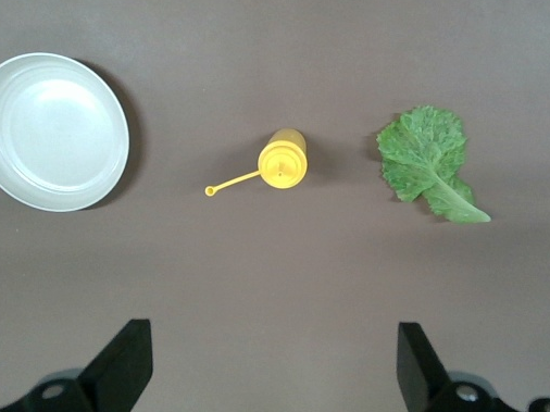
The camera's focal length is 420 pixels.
Where's the leaf located at (423, 144) relative to the claw, left or right? right
How far are the pincers' tips from the yellow squeeze bottle? In centimetres, please. Just the number. 24.6
